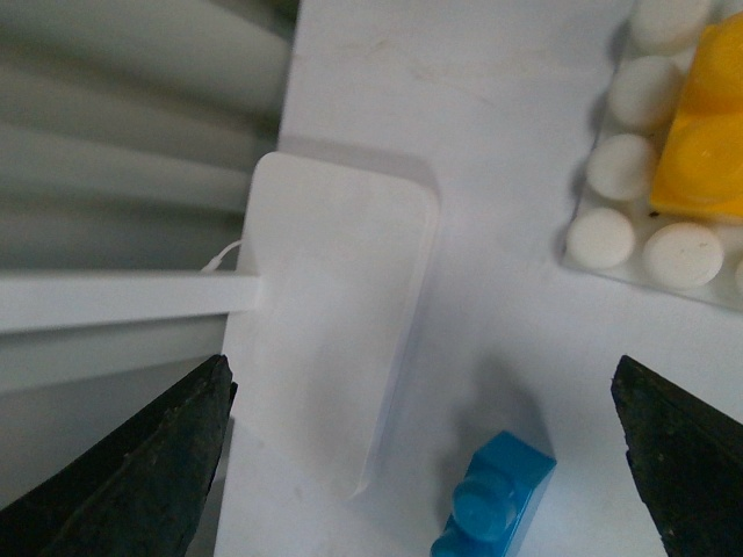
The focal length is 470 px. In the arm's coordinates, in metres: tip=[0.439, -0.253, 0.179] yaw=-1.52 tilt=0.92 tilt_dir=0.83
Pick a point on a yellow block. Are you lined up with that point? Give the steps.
Yellow block: pixel (698, 182)
Where the gripper would land, going straight down: (614, 348)
Gap right in the picture ≈ 0.043 m
Gap up in the picture ≈ 0.057 m
Picture right, in the arm's axes = (cos(yaw), sin(yaw)) = (cos(-1.52), sin(-1.52)) = (0.051, -0.999)
Picture up, in the arm's axes = (-sin(yaw), cos(yaw)) = (0.999, 0.051)
Move = gap right · picture right + gap up · picture up = 0.043 · (0.051, -0.999) + 0.057 · (0.999, 0.051) = (0.059, -0.040) m
New position = tip + move = (0.439, -0.253) + (0.059, -0.040) = (0.498, -0.293) m
Distance to move = √(0.059² + (-0.040)²) = 0.071 m
Lined up (within 0.02 m)? 0.071 ≥ 0.02, so no
